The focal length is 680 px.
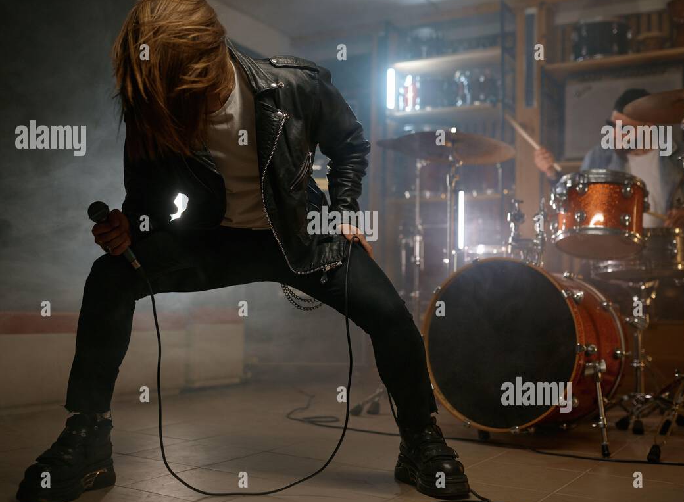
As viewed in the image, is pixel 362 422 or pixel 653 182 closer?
pixel 362 422

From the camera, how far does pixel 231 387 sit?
3.95 m

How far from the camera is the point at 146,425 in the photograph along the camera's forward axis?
258cm

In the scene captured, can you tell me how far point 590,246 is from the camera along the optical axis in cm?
293

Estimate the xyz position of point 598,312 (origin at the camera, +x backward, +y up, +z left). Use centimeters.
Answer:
(-248, -23, -94)

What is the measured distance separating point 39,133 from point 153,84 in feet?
7.32

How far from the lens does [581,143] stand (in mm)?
4522

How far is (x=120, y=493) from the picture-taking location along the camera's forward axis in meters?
1.54

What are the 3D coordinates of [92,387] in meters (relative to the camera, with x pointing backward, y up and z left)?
(-1.56, -0.32, 0.58)

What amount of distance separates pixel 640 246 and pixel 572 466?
1.22 metres

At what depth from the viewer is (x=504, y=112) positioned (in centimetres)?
450

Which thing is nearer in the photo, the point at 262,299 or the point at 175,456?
the point at 175,456

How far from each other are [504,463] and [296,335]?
303cm

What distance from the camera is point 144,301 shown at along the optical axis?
3.86 metres

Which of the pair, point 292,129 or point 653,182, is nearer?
point 292,129

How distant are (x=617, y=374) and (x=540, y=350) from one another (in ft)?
1.39

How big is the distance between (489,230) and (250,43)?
2321mm

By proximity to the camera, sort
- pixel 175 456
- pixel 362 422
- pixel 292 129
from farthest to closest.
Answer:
pixel 362 422
pixel 175 456
pixel 292 129

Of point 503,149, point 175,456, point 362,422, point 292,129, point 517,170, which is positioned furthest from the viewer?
point 517,170

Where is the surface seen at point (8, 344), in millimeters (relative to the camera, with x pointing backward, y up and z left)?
(-2792, -386, 1380)

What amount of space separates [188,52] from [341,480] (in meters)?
1.11

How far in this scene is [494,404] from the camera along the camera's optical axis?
2352 mm

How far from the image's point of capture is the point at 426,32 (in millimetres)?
5016
